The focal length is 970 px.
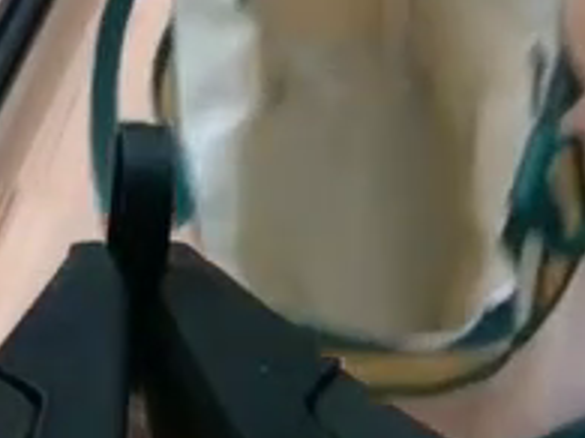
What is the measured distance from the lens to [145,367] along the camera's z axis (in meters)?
0.09

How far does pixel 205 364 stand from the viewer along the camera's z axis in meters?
0.08

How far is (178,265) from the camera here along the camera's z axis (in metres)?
0.10

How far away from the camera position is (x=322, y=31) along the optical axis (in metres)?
0.39

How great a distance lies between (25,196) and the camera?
18.23 inches

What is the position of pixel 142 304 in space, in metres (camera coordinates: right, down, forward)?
(-0.014, 0.008, 0.093)

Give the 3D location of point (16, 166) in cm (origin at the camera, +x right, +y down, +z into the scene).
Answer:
(-13.6, -2.5, 46.9)

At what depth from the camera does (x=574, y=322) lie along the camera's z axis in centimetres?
43.4

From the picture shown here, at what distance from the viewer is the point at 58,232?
0.46m

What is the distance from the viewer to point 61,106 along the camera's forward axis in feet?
1.58

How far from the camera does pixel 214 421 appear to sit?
7.4cm
